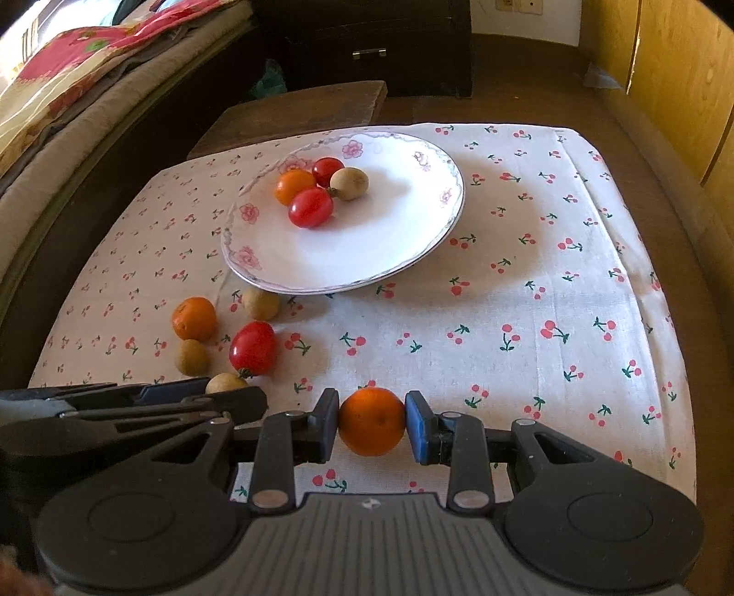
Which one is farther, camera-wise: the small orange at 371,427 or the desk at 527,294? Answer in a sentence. I think the desk.
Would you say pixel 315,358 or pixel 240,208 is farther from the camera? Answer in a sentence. That would be pixel 240,208.
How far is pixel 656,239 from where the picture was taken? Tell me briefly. Roughly 0.51 m from the viewpoint.
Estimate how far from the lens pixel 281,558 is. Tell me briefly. Estimated at 0.04 m.
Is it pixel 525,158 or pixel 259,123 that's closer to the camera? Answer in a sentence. It's pixel 525,158.
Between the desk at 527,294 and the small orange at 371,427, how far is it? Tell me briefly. Around 0.14 m, point to point.
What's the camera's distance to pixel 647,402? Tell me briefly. Looks like 0.15 m.
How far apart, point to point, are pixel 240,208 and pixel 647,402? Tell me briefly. Best guess: 0.33 m.
